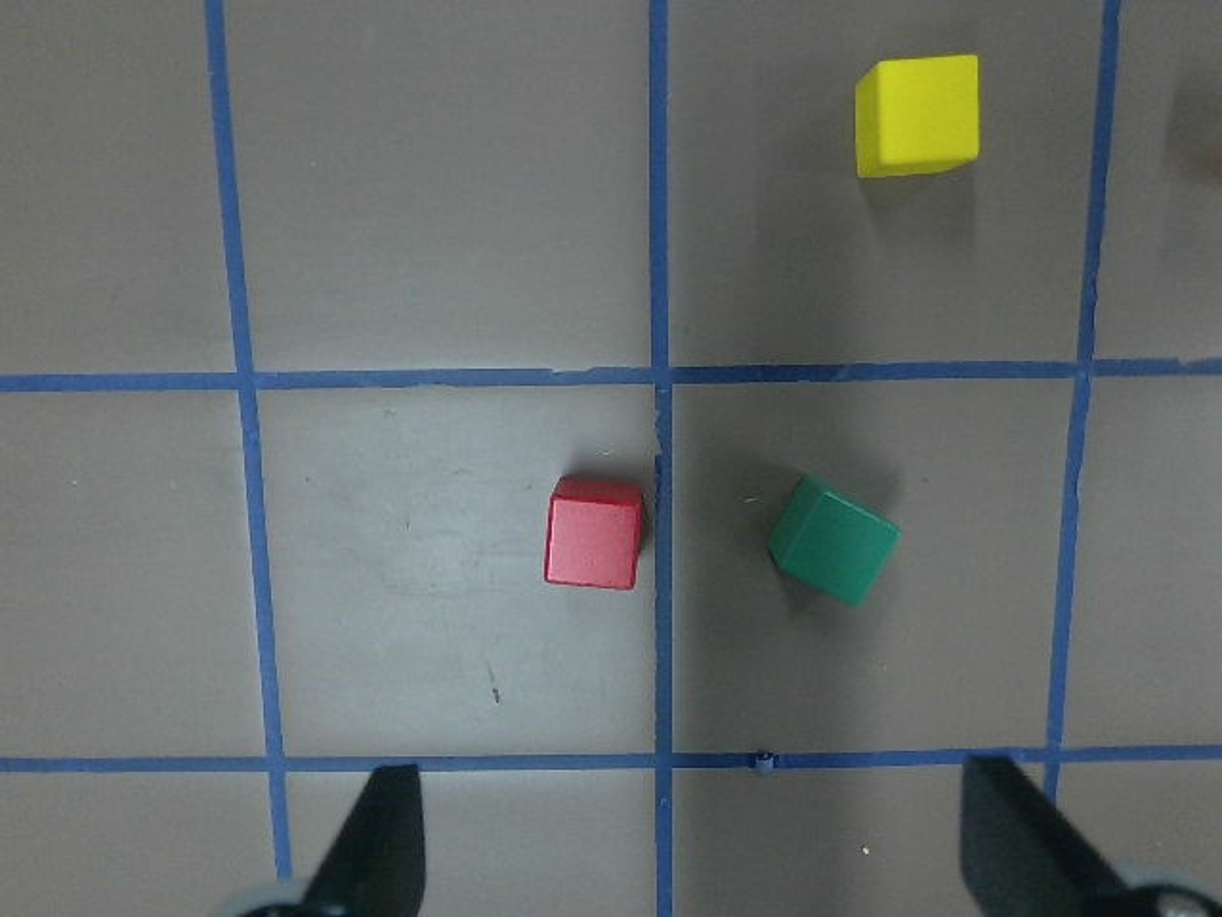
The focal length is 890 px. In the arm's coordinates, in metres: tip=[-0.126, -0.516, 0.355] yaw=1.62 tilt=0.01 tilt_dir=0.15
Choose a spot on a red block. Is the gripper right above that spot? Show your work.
Red block: pixel (596, 516)
Spot straight below the gripper: (641, 486)
Error right in the picture ≈ -0.024 m
Error up in the picture ≈ -0.009 m
Picture right, in the arm's axes = (cos(yaw), sin(yaw)) = (cos(1.62), sin(1.62)) = (-0.049, 0.999)
Picture up, in the arm's axes = (-sin(yaw), cos(yaw)) = (-0.999, -0.049)
Move = error right × picture right + error up × picture up = -0.024 × (-0.049, 0.999) + (-0.009) × (-0.999, -0.049) = (0.010, -0.024) m
New position = tip + move = (-0.126, -0.516) + (0.010, -0.024) = (-0.116, -0.540) m
Length of the move = √(0.010² + (-0.024)²) = 0.026 m
Lined up (within 0.02 m)? 0.026 ≥ 0.02, so no
